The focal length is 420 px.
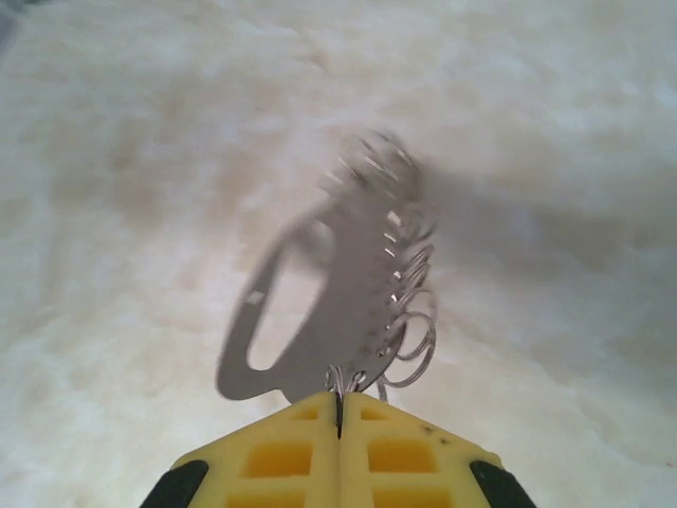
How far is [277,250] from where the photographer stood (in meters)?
0.24

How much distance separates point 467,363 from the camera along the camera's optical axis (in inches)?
7.11

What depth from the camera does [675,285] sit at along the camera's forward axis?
158 millimetres

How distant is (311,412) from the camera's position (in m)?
0.08

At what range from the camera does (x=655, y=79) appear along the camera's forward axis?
0.19 metres

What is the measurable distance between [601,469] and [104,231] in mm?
340

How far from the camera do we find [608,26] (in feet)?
0.67

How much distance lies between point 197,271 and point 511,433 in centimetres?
19.8

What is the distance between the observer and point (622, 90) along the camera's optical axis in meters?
0.19

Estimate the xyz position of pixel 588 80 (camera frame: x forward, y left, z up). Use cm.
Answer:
(19.8, -12.0, 8.6)

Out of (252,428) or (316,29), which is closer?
(252,428)

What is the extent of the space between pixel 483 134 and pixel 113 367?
0.868 ft

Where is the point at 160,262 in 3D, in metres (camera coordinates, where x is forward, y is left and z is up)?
(0.282, 0.122, -0.003)

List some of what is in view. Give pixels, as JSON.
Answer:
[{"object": "keyring", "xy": [354, 286]}]

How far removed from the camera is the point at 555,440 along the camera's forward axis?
158mm

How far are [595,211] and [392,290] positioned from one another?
0.313 ft

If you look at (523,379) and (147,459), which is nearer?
(523,379)
